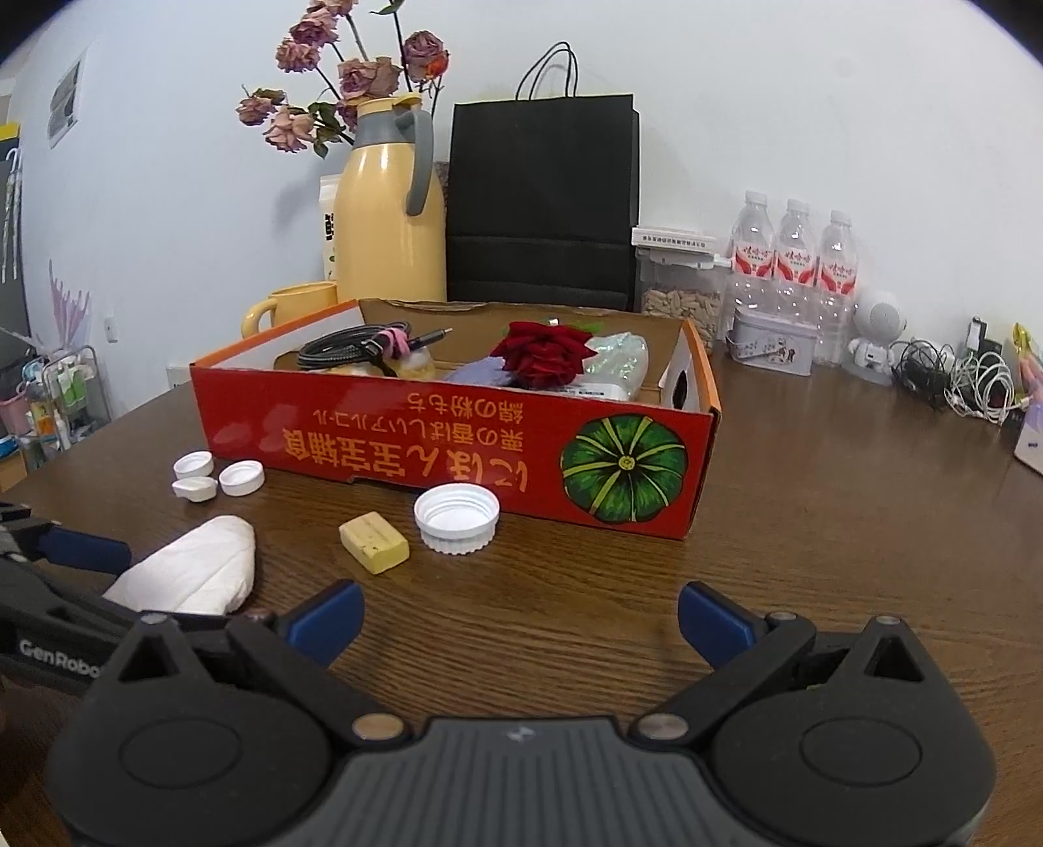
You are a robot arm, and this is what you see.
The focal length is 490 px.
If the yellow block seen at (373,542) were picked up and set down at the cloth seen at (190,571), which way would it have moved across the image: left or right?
left

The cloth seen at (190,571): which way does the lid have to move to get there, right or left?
left

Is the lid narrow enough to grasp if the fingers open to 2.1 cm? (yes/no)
no

